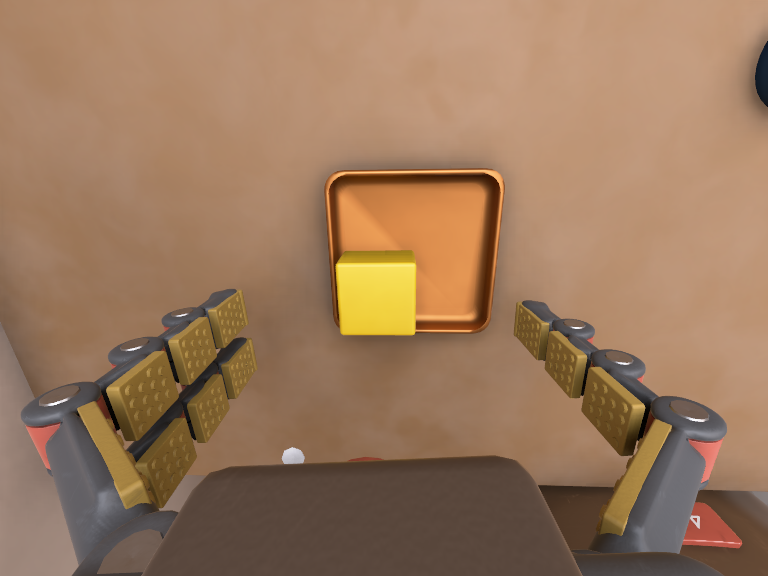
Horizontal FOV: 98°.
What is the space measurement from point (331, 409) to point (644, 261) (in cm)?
21.4

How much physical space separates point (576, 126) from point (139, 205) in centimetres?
23.8

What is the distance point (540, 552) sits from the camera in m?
0.023

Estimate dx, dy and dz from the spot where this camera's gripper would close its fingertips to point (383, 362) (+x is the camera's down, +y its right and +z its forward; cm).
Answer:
(3.1, 0.1, 5.0)

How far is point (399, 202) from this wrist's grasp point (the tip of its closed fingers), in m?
0.065

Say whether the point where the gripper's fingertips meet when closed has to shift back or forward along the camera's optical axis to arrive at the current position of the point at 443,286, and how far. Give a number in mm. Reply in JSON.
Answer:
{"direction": "forward", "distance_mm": 26}

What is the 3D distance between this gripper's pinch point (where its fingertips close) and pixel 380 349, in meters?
0.052

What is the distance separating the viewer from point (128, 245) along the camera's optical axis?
198 mm

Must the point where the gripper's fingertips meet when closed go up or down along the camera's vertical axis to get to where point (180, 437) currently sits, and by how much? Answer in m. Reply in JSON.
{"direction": "down", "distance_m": 0.032}

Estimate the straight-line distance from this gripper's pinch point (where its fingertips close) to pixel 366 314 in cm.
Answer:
1.0

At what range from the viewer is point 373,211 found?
18.1 cm

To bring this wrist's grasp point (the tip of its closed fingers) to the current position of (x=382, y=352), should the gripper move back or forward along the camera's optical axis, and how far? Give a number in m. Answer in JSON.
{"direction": "forward", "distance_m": 0.048}

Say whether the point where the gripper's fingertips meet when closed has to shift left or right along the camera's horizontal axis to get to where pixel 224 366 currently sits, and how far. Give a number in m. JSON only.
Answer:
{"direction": "left", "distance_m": 0.069}

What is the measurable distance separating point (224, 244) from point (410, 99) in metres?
0.130

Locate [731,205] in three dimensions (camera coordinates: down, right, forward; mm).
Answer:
(-43, 183, 176)

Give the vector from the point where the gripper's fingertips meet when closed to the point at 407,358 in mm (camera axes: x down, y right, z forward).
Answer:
(28, 16, 49)

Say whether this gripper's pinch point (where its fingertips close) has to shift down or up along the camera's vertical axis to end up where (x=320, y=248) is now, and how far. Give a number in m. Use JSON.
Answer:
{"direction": "up", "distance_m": 0.041}

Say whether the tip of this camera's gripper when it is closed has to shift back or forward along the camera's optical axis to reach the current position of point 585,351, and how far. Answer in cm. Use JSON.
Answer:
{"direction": "back", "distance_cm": 5.0}

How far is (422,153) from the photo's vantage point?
17.4 cm

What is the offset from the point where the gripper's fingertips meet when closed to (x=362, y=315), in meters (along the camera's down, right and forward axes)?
(-0.004, -0.010, 0.004)
